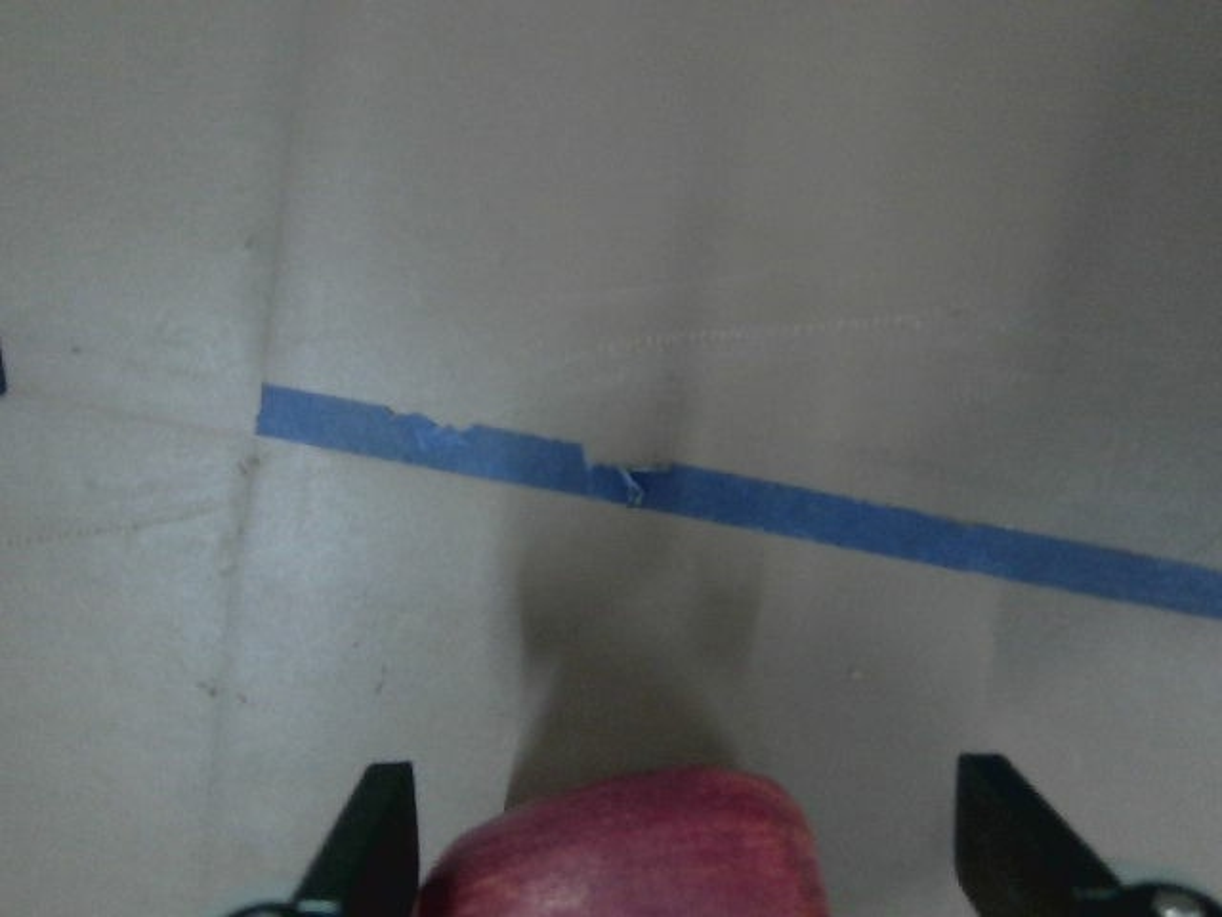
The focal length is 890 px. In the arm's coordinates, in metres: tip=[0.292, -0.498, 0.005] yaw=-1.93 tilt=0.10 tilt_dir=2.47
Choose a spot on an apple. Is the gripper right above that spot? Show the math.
Apple: at (684, 841)
Where the gripper would land: (680, 778)
Offset right in the image ≈ -0.001 m
Offset up in the image ≈ 0.002 m
Image right, in the arm's axes = (cos(yaw), sin(yaw)) = (cos(-1.93), sin(-1.93)) = (-0.352, -0.936)
Image up, in the arm's axes = (-sin(yaw), cos(yaw)) = (0.936, -0.352)
Move = offset right × image right + offset up × image up = -0.001 × (-0.352, -0.936) + 0.002 × (0.936, -0.352) = (0.002, 0.000) m
New position = tip + move = (0.292, -0.498) + (0.002, 0.000) = (0.294, -0.498) m
Length of the move = √(0.002² + 0.000²) = 0.002 m
Lined up (within 0.02 m)? 0.002 < 0.02, so yes
